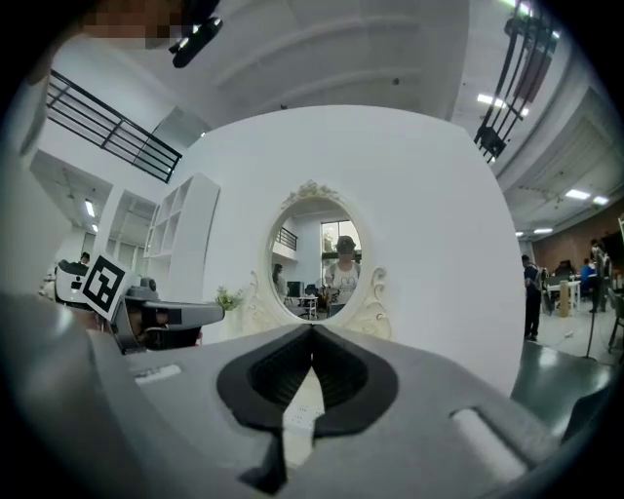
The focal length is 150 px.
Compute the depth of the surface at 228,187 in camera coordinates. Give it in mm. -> 1053mm
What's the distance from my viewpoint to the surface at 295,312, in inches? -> 25.5in
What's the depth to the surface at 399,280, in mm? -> 502mm
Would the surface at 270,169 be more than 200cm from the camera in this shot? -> no
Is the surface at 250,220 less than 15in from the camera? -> no
